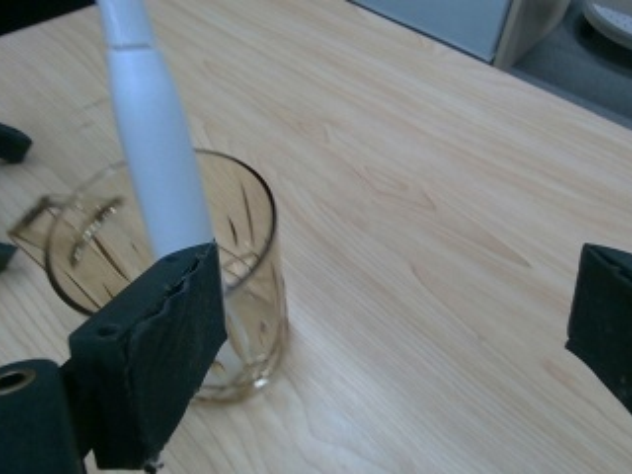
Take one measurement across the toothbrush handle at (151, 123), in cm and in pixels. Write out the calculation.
Physical size: about 2.2 cm
Edge pixels: (120, 131), (185, 115)
Size in pixels = sqrt((185 - 120)^2 + (131 - 115)^2) = 67 px
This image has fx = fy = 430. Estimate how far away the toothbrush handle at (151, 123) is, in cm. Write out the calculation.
Distance from the camera = focal length * physical size / size in pixels = 430 * 2.2 / 67 = 14.1 cm
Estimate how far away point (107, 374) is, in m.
0.06
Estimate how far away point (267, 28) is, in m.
0.41
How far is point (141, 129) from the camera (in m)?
0.14
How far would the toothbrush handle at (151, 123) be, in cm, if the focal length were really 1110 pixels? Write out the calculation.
Distance from the camera = focal length * physical size / size in pixels = 1110 * 2.2 / 67 = 36.4 cm
